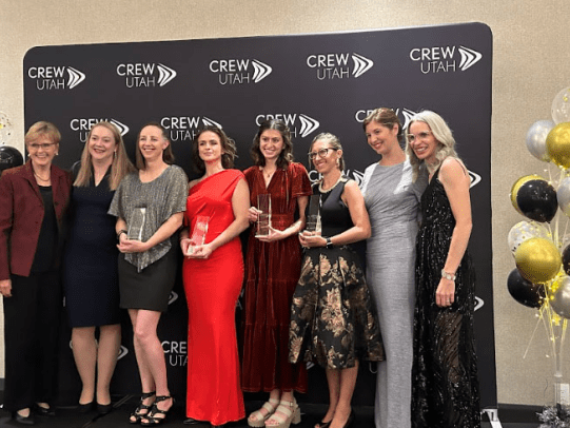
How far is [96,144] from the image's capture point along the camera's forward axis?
359 centimetres

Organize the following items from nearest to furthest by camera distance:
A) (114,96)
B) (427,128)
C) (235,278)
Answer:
(427,128) → (235,278) → (114,96)

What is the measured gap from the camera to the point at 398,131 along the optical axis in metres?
3.42

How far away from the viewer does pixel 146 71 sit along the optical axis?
4.11 metres

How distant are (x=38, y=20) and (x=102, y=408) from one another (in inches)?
125

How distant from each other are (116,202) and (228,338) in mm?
1120

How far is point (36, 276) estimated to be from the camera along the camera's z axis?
353 centimetres

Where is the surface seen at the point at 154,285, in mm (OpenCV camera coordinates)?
(-822, 447, 3509)

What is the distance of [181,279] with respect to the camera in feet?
13.1

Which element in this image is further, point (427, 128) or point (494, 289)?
point (494, 289)

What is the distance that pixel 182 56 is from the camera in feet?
13.4

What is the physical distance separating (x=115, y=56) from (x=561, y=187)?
3.15m

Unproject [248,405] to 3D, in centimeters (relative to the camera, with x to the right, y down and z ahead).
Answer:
(-26, 135, 397)

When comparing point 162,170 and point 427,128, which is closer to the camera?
point 427,128

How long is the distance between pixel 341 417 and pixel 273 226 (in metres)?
1.21

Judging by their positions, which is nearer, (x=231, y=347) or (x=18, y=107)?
(x=231, y=347)

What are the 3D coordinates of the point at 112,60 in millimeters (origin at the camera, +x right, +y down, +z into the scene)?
(-1286, -1140, 4139)

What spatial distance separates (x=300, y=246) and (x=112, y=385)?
1.83 m

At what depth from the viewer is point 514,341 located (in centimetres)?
419

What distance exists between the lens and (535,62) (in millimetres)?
4172

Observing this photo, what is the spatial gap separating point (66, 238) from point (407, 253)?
7.23ft

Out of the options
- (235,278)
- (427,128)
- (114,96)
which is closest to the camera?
(427,128)

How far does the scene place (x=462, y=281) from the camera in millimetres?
2904
